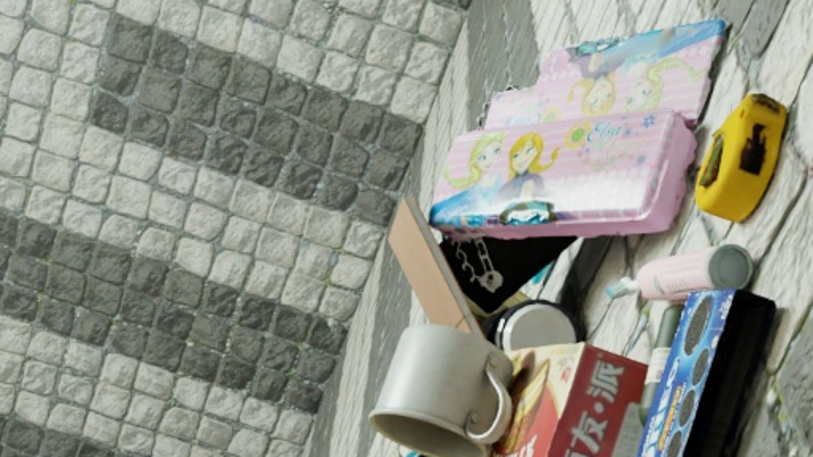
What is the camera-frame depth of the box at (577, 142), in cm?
103.5
